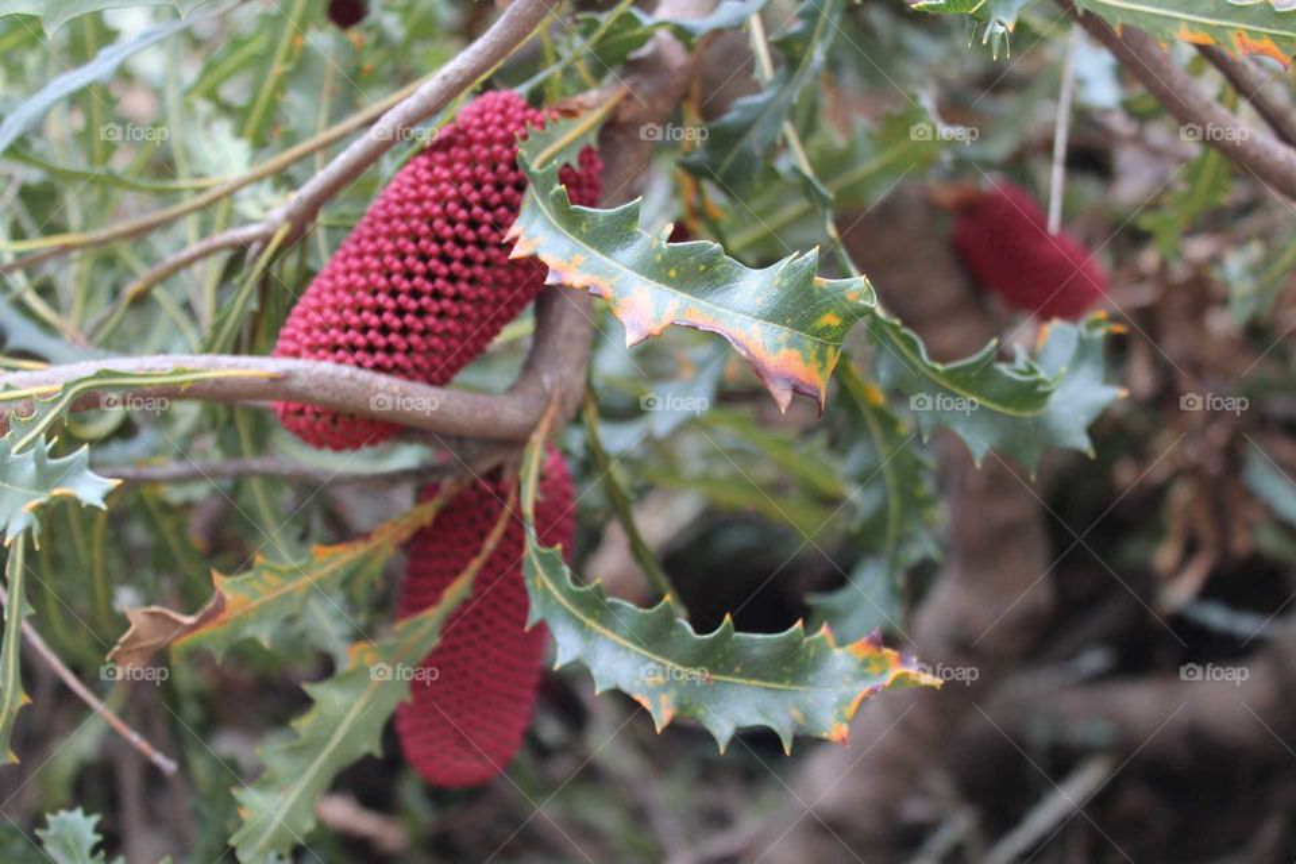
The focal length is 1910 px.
### What's the camera's distance to the twig at [1063, 135]?
92.7 cm.

### What distance separates the surface at [508, 647] from the camera?
79.7 cm.

### Quick one: depth of the surface at [628, 69]?
78.3 cm.

